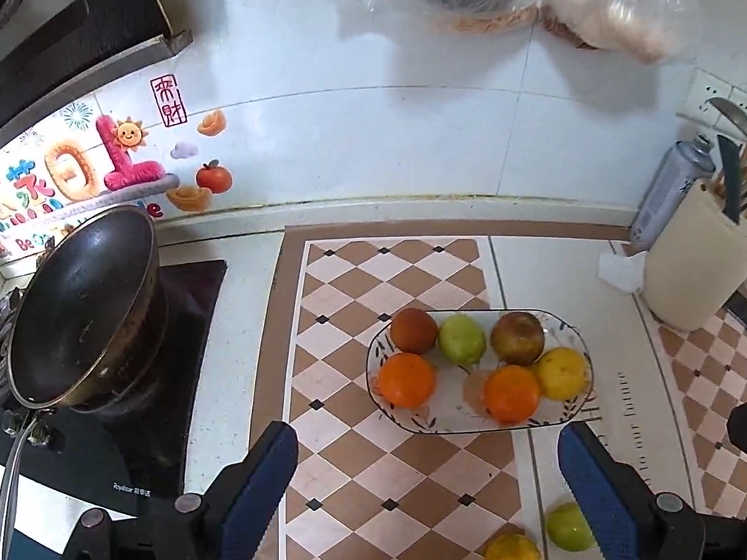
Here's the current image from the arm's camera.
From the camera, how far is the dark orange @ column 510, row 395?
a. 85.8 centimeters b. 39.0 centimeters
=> b.
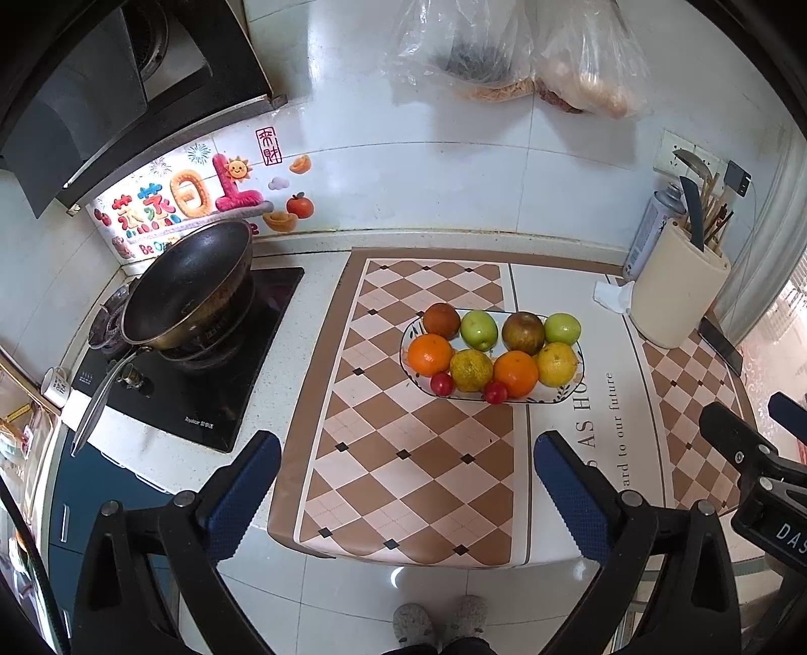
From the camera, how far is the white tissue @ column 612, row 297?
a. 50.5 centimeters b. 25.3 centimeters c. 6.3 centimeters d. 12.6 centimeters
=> a.
